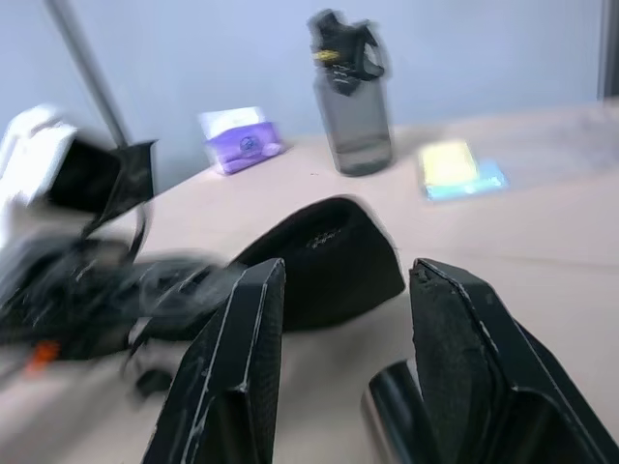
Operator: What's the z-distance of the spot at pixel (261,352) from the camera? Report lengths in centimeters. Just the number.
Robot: 6.8
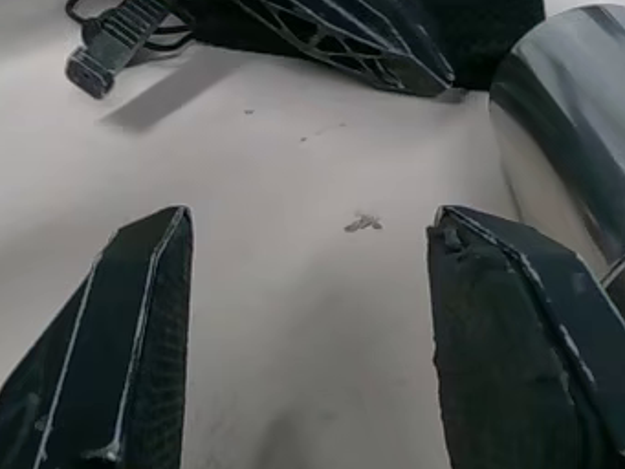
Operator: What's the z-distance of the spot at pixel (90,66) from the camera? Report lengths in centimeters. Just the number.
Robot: 18.7
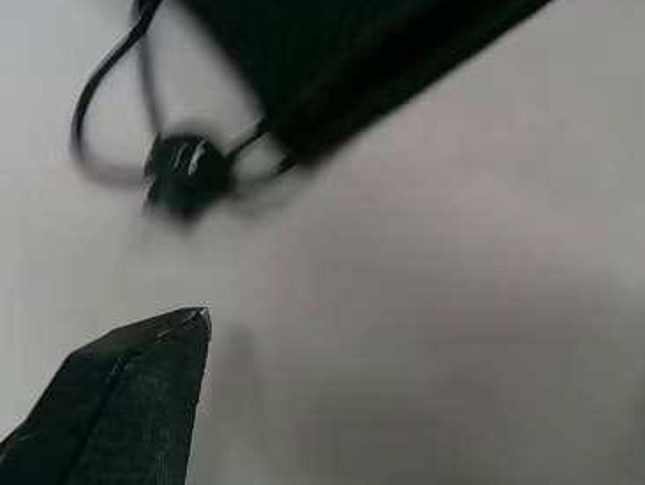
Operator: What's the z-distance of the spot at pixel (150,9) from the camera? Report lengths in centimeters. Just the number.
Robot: 16.1
